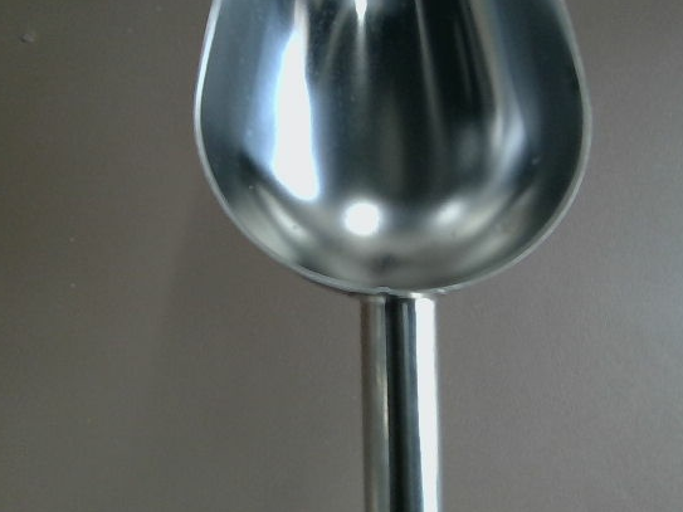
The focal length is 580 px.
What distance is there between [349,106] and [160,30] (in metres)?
0.157

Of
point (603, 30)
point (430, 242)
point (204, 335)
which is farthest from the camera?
point (603, 30)

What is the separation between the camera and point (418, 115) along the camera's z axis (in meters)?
0.156

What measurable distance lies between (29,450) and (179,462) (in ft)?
0.208

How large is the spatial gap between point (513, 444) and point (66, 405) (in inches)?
7.90

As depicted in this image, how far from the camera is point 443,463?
265 millimetres

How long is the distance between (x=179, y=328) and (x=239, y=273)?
0.118ft

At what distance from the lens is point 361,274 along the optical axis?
14.5 cm

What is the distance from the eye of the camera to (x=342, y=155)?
0.504 ft

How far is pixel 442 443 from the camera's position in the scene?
26.4cm

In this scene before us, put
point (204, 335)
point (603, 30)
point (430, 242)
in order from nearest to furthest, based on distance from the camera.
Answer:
point (430, 242) → point (204, 335) → point (603, 30)

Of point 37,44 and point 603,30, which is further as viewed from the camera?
point 603,30

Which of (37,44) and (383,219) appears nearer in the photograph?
(383,219)

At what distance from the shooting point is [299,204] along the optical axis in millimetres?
149

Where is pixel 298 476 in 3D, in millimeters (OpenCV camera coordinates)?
(-19, 98, 259)

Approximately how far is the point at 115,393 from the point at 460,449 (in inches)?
6.16

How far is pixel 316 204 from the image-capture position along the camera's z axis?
5.93 inches

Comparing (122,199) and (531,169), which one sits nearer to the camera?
(531,169)

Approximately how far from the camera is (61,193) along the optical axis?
26.0 cm

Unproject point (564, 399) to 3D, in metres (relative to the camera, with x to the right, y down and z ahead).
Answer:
(0.104, 0.067, 0.271)

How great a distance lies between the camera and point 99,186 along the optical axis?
262mm

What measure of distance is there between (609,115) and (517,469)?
0.175m

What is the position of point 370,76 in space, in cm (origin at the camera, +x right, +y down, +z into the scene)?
(0.8, -4.8, 15.5)
